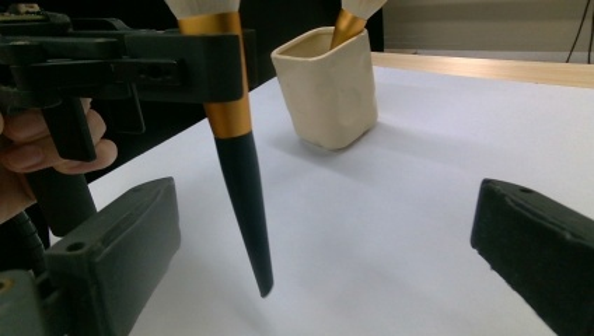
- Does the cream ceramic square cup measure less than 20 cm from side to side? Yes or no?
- yes
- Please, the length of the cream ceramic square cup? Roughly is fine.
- 13 cm
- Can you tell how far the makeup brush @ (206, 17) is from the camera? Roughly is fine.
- 10 cm
